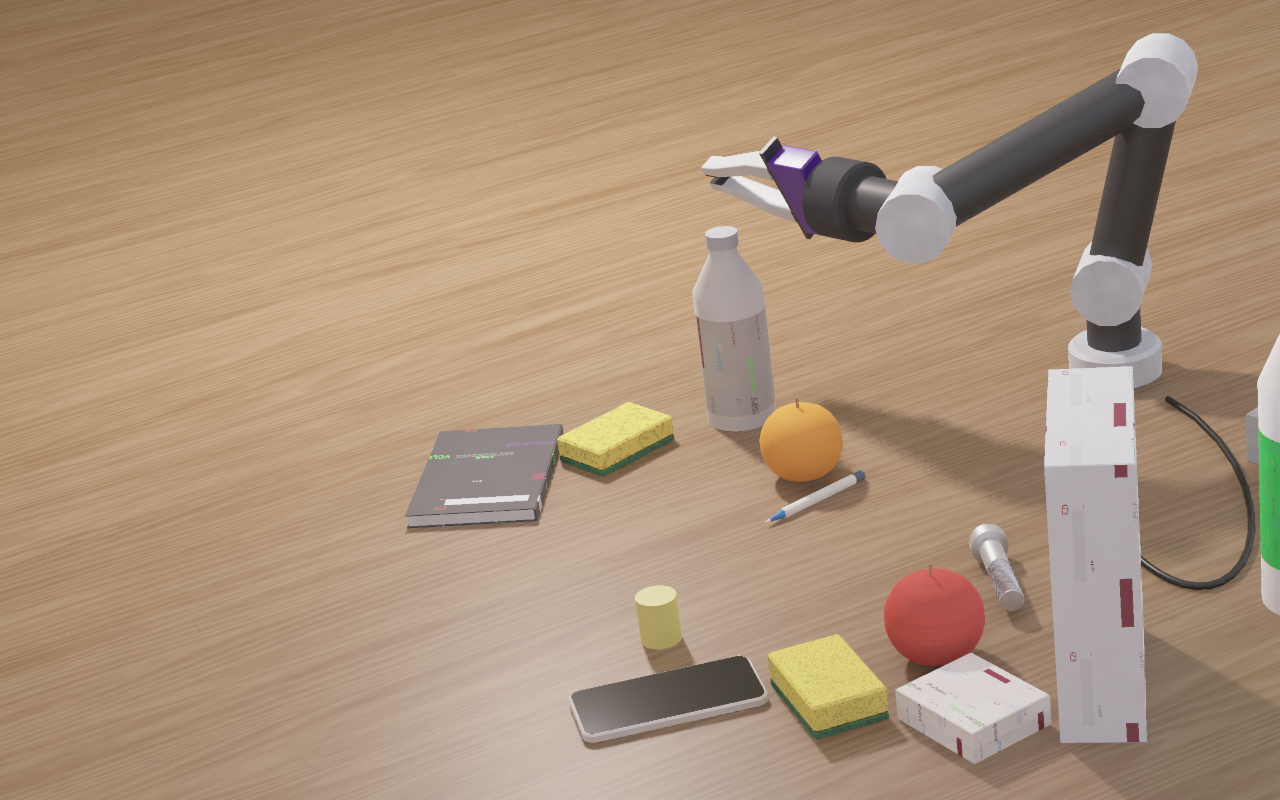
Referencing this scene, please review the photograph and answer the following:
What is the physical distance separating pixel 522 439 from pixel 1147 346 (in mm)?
593

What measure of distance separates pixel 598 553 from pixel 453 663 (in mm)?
201

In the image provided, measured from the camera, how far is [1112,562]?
174.9 centimetres

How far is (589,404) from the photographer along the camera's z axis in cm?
246.1

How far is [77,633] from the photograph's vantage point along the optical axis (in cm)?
215.5

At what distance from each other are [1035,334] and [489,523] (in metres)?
0.603

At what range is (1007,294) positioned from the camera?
8.485ft

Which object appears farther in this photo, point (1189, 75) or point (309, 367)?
point (309, 367)

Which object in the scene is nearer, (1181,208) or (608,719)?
(608,719)

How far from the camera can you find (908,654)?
6.293 feet

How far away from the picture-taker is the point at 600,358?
100.84 inches

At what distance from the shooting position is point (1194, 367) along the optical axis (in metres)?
2.372

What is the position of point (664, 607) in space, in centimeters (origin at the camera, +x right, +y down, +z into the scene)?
(2.0, 16.5, 199.7)

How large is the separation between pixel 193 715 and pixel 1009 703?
25.65 inches

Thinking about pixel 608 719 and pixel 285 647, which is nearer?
pixel 608 719

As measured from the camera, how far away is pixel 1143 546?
2.070 meters

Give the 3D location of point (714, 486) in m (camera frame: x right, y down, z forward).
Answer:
(0.067, 0.078, 2.265)
